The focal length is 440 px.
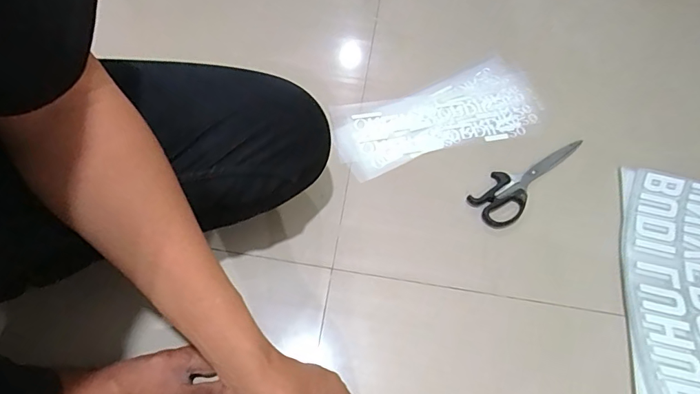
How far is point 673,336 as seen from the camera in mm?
487

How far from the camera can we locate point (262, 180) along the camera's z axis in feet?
1.38

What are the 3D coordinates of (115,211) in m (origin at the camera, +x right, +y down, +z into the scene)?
(-0.172, 0.010, 0.320)

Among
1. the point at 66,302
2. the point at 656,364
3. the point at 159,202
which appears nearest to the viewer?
the point at 159,202

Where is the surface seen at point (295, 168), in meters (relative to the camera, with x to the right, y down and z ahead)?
(-0.054, -0.028, 0.429)

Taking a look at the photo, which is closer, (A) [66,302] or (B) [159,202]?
(B) [159,202]

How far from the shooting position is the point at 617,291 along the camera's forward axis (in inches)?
20.29

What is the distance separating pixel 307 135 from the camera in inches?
17.51

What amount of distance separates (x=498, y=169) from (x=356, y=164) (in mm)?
191

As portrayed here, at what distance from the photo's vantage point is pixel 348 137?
61.4cm

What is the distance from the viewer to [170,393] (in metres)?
0.42

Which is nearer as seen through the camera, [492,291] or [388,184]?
[492,291]

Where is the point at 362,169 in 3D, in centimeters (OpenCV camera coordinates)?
(1.7, -3.8, 59.2)

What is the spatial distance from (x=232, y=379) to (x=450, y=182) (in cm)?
36.0

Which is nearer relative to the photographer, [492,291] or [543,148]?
[492,291]

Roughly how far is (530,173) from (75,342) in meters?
0.63

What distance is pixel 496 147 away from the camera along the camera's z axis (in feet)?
2.02

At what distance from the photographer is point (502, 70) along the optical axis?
2.252ft

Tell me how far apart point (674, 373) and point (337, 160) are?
1.494 feet

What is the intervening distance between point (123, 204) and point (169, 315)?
97mm

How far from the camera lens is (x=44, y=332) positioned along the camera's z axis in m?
0.54

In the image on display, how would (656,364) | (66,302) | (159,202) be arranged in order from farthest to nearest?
(66,302) → (656,364) → (159,202)

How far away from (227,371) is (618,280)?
45.3cm
